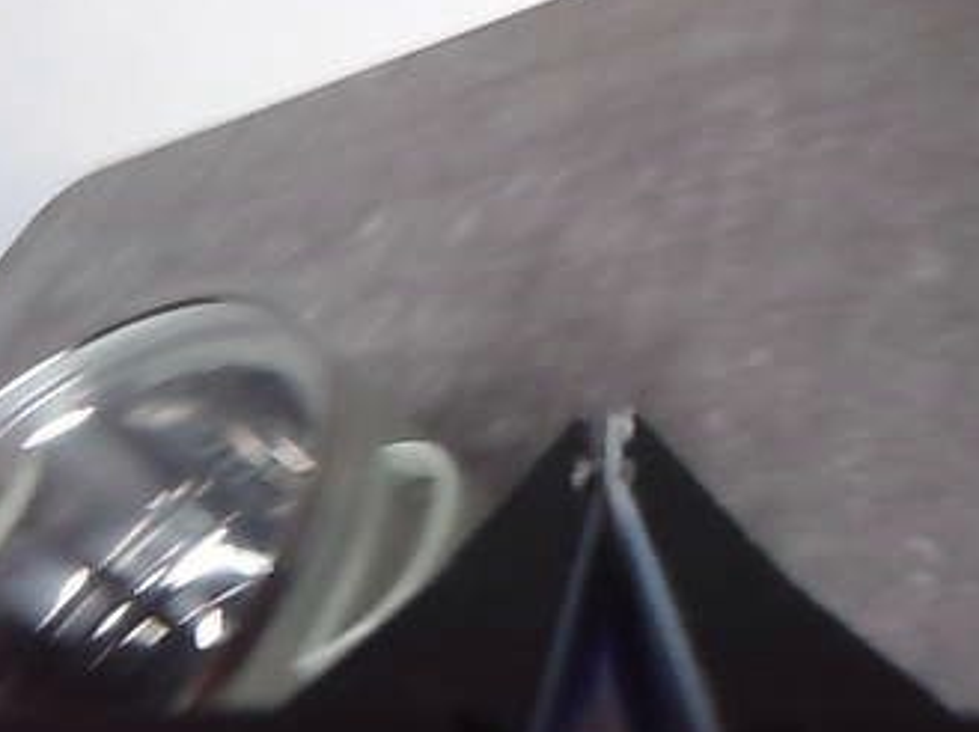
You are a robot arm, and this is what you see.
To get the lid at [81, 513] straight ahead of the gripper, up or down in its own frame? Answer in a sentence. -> In the gripper frame, the vertical direction toward the lid at [81, 513] is down.
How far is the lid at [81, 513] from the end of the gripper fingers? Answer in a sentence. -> Distance from the claw tips to the lid at [81, 513] is estimated at 407mm.
